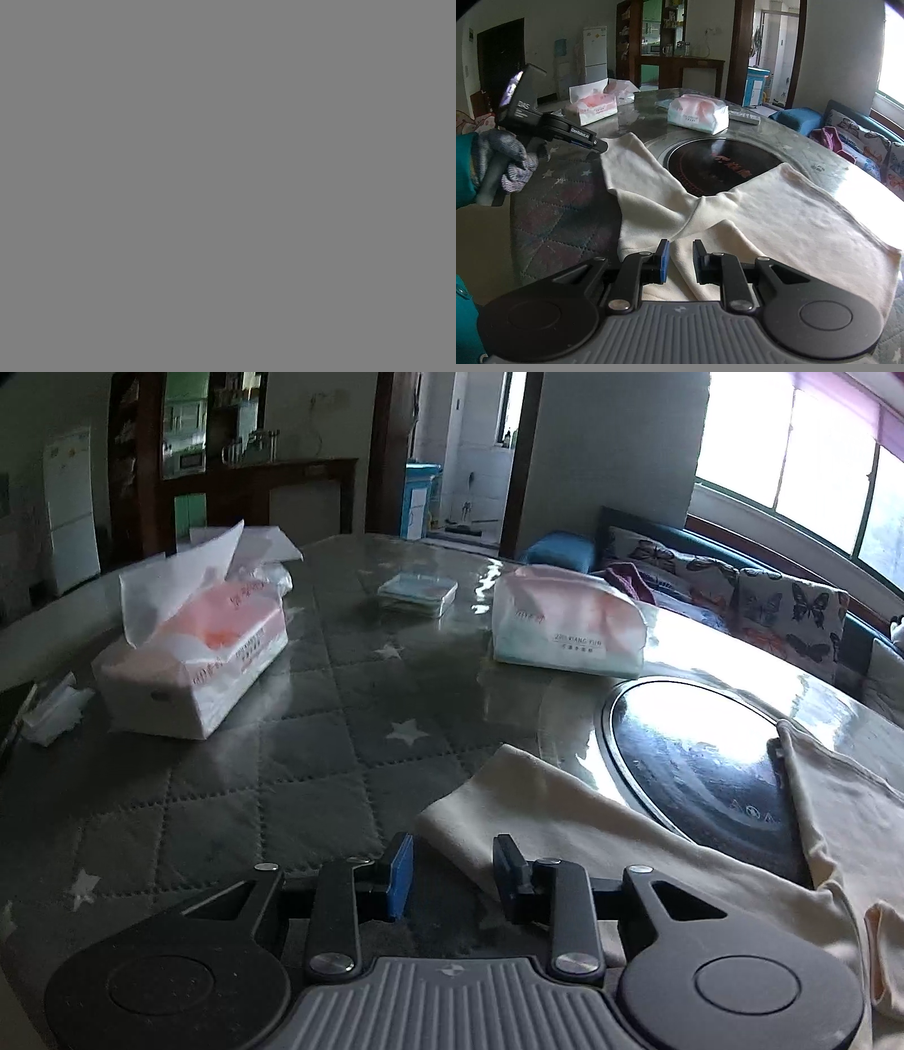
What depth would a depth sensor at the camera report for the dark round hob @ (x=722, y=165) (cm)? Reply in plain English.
Depth: 35.2 cm.
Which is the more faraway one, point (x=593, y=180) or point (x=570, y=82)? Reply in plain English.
I'd go with point (x=570, y=82).
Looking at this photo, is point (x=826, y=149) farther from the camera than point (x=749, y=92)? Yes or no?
no
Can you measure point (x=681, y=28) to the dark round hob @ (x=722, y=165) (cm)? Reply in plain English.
I'd say 338.8 cm.
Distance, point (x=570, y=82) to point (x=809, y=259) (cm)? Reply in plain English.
Close to 470.7 cm.
